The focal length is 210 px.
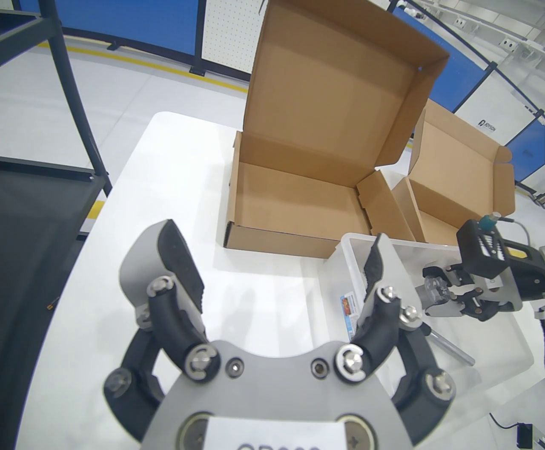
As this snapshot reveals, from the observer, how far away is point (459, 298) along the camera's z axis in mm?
275

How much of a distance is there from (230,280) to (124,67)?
2.34 meters

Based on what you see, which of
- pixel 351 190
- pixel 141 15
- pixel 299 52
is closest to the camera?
pixel 299 52

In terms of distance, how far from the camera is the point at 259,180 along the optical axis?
15.73 inches

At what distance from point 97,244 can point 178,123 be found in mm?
309

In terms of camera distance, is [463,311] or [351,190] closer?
[463,311]

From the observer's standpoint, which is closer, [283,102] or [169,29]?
[283,102]

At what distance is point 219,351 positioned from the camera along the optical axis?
0.06m

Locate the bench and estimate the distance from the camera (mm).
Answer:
(170, 169), 355 mm

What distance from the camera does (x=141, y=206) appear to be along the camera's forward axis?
0.30 meters

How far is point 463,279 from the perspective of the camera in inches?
11.47

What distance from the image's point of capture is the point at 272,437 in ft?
0.15

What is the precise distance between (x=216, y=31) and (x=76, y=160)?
4.704 ft

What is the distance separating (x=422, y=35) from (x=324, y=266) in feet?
1.27

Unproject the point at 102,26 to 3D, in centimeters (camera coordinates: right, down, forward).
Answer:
(-136.4, -163.5, 147.5)

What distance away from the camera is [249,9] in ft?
4.66

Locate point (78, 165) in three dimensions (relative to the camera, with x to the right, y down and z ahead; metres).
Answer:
(-1.024, -0.330, 1.042)

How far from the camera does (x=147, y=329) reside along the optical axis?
8.0 cm
